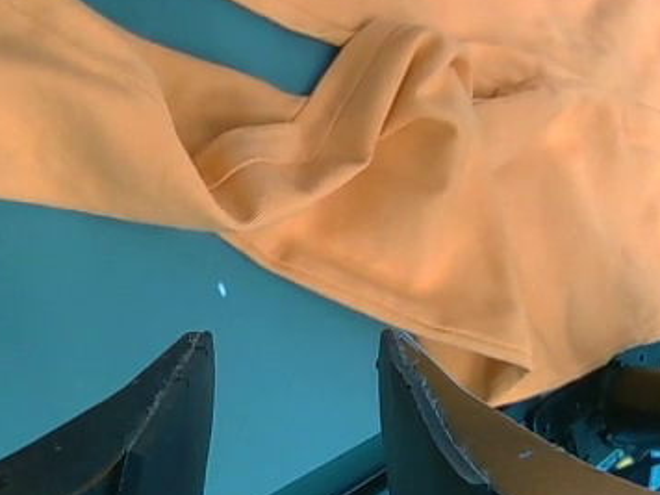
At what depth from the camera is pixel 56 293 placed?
332 mm

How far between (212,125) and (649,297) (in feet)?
1.358

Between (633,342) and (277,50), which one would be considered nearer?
(277,50)

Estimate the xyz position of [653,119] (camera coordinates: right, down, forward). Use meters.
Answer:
(0.276, -0.109, 0.633)

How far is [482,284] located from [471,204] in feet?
0.158

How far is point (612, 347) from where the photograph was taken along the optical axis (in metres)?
0.578

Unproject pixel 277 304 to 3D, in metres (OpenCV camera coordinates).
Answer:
(-0.030, 0.033, 0.409)

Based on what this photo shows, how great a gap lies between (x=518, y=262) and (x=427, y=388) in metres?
0.429

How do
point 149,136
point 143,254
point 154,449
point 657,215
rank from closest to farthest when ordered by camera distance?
point 154,449, point 149,136, point 143,254, point 657,215

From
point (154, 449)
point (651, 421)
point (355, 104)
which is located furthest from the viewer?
point (651, 421)

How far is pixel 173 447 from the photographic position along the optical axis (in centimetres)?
10.3

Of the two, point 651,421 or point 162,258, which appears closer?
point 162,258

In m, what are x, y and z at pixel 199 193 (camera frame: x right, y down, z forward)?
(-0.059, -0.024, 0.323)

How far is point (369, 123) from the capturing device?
0.395m

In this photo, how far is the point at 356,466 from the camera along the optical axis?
1.459 ft

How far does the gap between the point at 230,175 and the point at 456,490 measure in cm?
28.1

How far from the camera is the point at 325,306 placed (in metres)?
0.430

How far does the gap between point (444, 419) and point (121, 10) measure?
1.043 feet

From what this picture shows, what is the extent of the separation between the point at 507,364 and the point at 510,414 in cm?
9.5

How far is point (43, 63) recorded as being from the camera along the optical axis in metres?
0.288

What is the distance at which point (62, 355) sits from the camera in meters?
0.332

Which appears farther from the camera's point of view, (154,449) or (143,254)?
(143,254)

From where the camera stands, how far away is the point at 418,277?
1.403 feet
